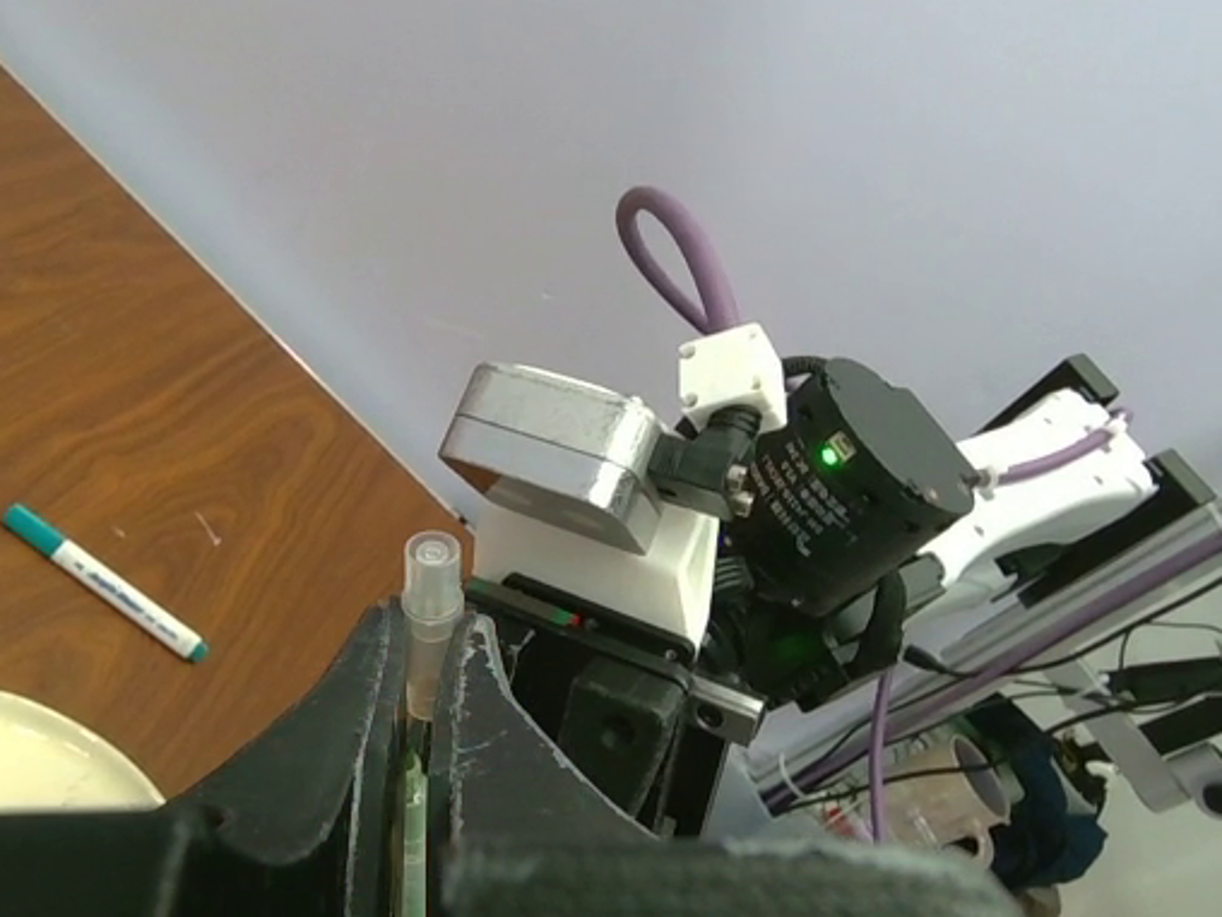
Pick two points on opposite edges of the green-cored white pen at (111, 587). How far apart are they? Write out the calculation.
Physical size ≈ 12.2 cm
Edge pixels: (8, 511), (204, 656)
Size in pixels = sqrt((204 - 8)^2 + (656 - 511)^2) = 244 px
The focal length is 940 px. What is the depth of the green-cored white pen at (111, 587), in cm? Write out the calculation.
Distance from the camera = focal length * physical size / size in pixels = 940 * 12.2 / 244 = 47.0 cm
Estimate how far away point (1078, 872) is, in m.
1.255
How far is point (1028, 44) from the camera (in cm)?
60.6
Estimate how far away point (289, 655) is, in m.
0.554
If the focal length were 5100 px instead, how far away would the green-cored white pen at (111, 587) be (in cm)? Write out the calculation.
Distance from the camera = focal length * physical size / size in pixels = 5100 * 12.2 / 244 = 255.0 cm
